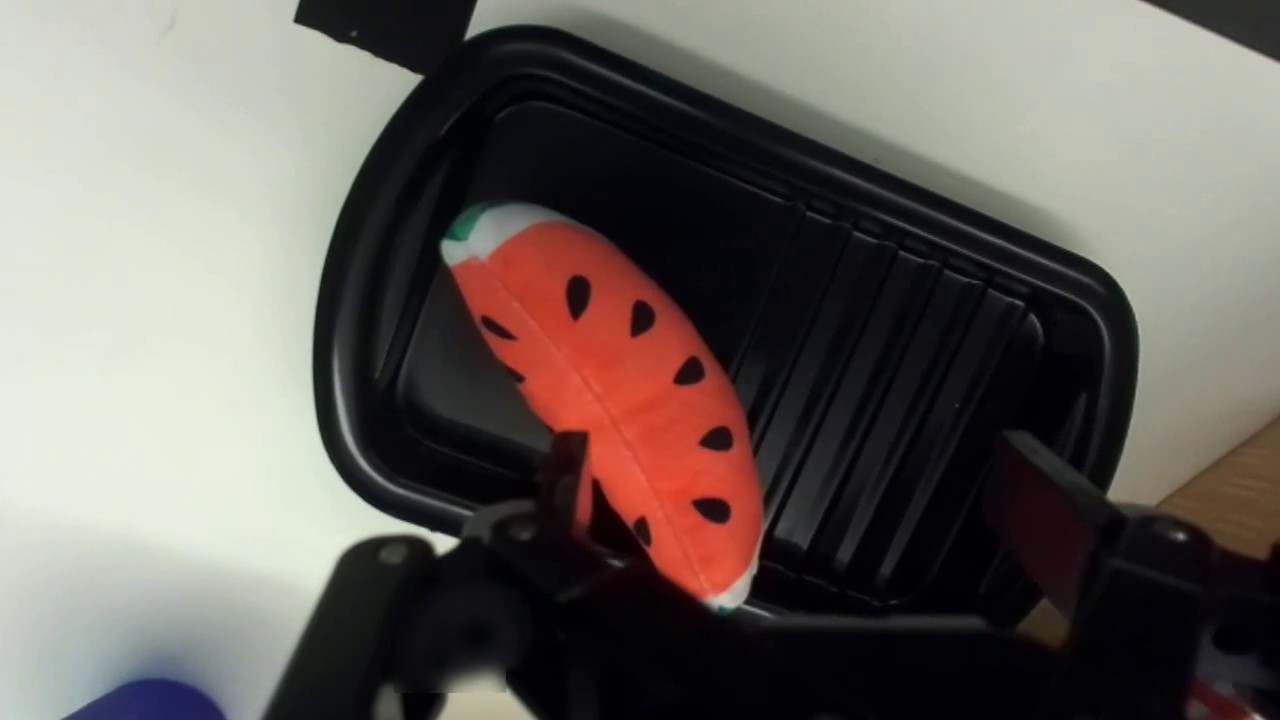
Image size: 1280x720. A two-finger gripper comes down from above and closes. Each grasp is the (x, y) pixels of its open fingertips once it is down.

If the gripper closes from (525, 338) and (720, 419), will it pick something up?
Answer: No

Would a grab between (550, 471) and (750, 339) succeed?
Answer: Yes

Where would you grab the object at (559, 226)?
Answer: [[537, 456], [722, 306]]

